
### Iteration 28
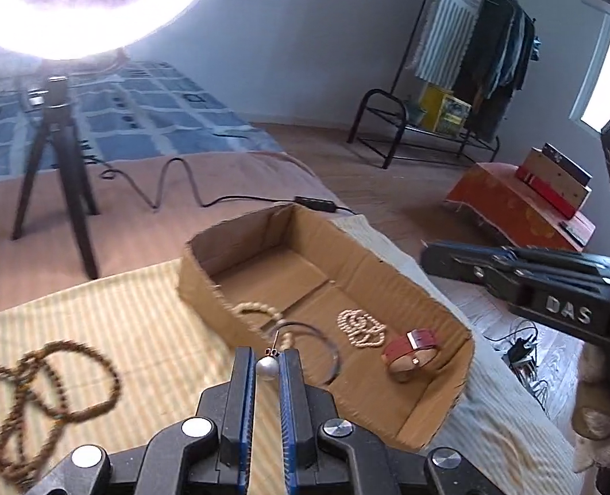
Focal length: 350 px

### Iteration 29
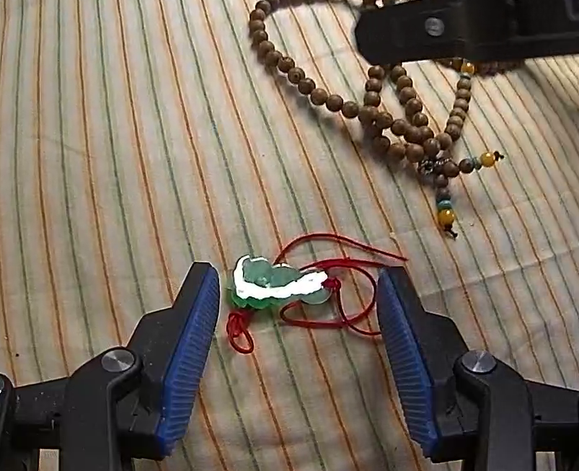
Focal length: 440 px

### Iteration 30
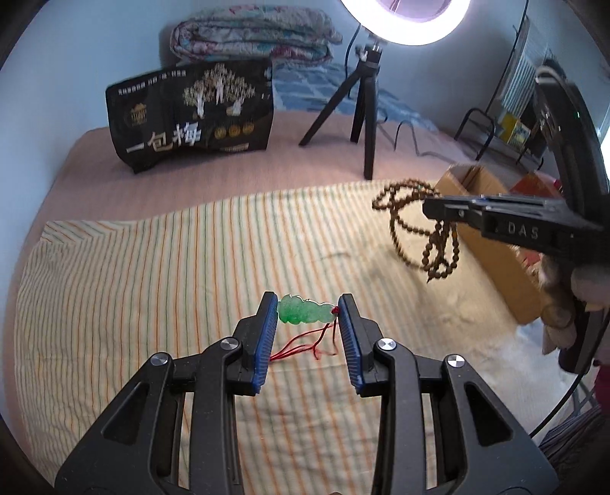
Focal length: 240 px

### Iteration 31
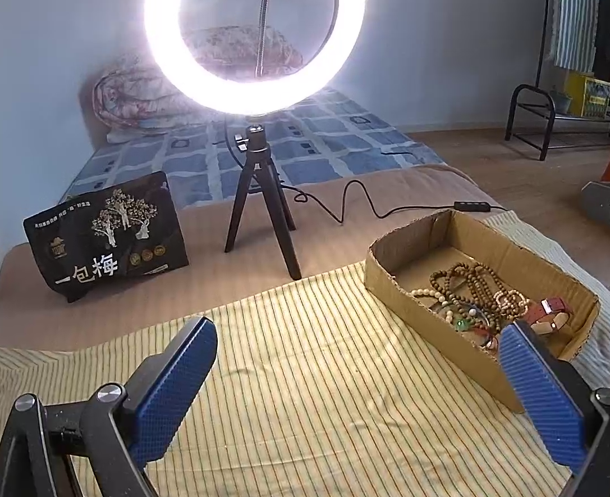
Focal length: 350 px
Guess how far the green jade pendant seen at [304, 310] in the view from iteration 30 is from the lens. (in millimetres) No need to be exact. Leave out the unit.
114
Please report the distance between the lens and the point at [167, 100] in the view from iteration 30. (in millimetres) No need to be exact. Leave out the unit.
222
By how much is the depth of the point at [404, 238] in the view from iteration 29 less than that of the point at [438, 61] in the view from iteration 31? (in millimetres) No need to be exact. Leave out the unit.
1472
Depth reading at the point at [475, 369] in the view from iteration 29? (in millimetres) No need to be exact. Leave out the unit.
75
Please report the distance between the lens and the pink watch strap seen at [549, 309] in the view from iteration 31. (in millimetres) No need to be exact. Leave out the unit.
299
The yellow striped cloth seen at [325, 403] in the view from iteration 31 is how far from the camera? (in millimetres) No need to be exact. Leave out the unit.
316
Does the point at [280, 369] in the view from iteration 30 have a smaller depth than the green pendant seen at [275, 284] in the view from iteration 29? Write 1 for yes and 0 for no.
0
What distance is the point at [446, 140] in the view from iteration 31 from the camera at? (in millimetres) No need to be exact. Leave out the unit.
1758
